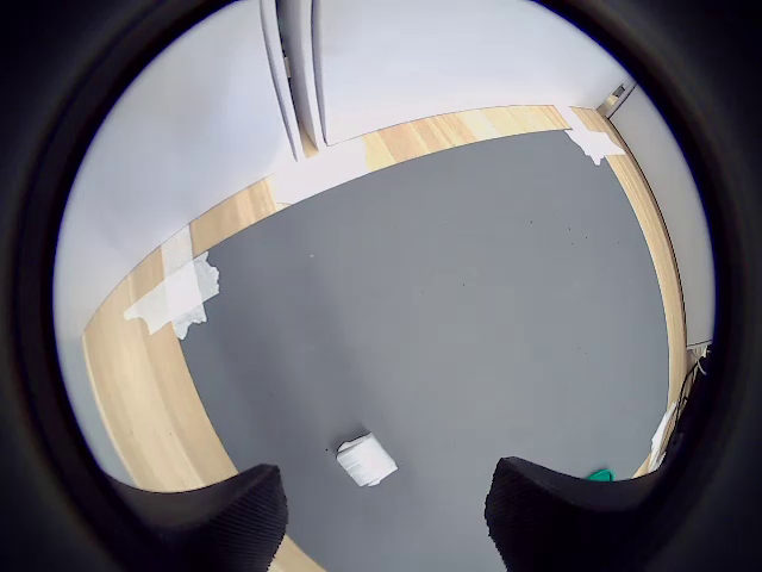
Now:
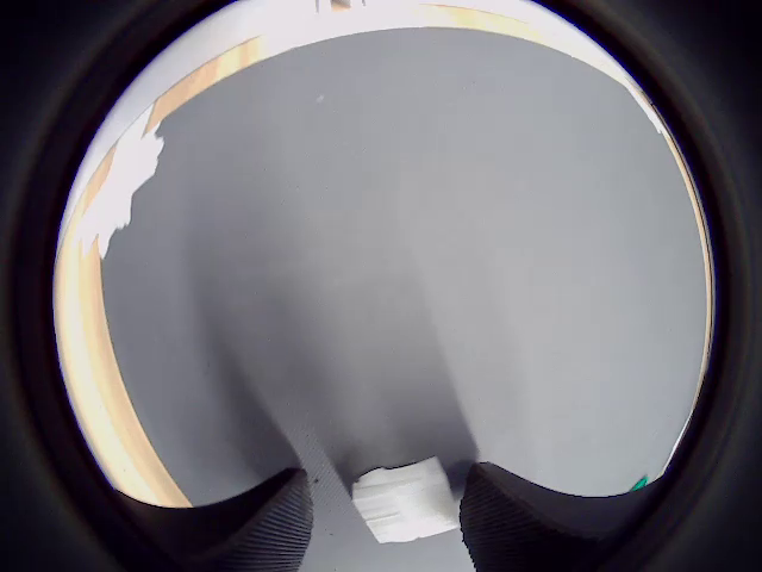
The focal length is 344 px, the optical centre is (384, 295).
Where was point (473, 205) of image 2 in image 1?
[388, 311]
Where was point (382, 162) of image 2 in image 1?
[344, 295]
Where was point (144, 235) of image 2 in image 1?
[221, 330]
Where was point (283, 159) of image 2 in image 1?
[297, 295]
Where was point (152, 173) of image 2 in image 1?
[217, 292]
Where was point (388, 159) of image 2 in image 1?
[347, 293]
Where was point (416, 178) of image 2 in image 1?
[360, 302]
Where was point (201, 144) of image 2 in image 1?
[248, 280]
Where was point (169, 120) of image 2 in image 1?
[215, 252]
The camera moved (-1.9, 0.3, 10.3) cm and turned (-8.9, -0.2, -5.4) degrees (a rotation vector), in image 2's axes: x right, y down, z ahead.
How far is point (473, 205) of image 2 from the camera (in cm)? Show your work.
In image 1: (388, 311)
Lens distortion: small
With the camera's turn undone = (388, 311) rotated by (8.9, 0.2, 5.4) degrees = (390, 258)
Disparity in x = 390 - 473 = -83 px
Pixels from centre = 390 - 384 = 6 px
Depth = (focal length * move right - pixels from centre * move ahead) / disparity = (344 * (-1.9) - 6 * 10.3) / (-83) = (-653.6 - 61.8) / (-83) = -715.4 / (-83) = 8.6 cm
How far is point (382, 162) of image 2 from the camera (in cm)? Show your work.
In image 1: (344, 295)
Lens distortion: too large to triangulate
Depth ~ 8.0 cm
